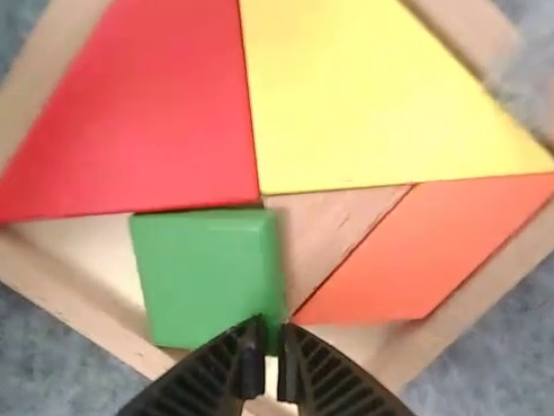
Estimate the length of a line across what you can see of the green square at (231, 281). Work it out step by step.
Actual size: about 3.5 cm
Edge pixels: (141, 288), (284, 277)
Apparent size = sqrt((284 - 141)^2 + (288 - 277)^2) = 143 px
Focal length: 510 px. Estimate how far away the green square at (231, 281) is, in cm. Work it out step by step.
Depth = focal length * actual size / apparent size = 510 * 3.5 / 143 = 12.5 cm
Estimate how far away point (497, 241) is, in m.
0.12
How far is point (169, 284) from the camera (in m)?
0.12
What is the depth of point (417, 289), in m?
0.12
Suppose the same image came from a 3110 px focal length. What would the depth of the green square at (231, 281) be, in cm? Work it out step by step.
Depth = focal length * actual size / apparent size = 3110 * 3.5 / 143 = 76.1 cm
